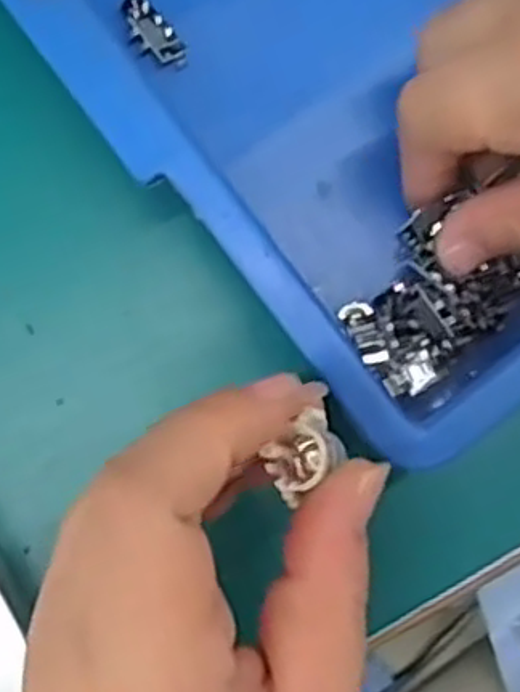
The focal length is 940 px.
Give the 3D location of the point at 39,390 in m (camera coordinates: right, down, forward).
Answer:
(-0.065, 0.013, 0.278)

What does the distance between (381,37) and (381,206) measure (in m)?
0.052

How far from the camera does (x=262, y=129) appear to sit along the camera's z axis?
0.922ft

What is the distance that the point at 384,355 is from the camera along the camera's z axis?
272mm

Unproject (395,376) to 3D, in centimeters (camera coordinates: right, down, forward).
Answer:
(3.7, 0.8, 26.6)

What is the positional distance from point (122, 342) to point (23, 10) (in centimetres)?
10.0

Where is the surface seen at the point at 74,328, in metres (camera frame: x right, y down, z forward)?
(-0.056, -0.006, 0.282)

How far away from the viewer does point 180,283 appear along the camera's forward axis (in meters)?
0.281

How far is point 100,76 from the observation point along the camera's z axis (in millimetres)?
238

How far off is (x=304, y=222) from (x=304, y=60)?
51mm

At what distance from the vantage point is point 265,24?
11.17 inches

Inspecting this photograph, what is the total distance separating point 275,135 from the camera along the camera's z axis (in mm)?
281

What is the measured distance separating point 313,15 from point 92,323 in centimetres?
11.6

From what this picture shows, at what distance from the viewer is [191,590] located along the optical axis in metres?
0.169

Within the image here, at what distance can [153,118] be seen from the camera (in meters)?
0.239

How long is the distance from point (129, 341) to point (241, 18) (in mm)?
105

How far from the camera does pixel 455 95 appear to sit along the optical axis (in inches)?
8.84
